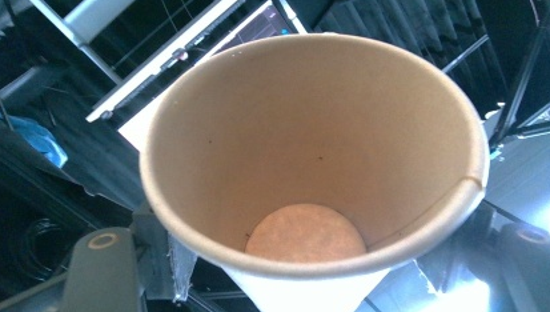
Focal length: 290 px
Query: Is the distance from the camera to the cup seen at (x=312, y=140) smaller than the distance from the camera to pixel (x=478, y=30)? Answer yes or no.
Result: Yes.
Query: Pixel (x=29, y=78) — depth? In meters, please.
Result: That's 1.50 m.
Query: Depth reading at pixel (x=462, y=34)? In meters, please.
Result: The camera is 2.21 m from pixel (x=462, y=34).
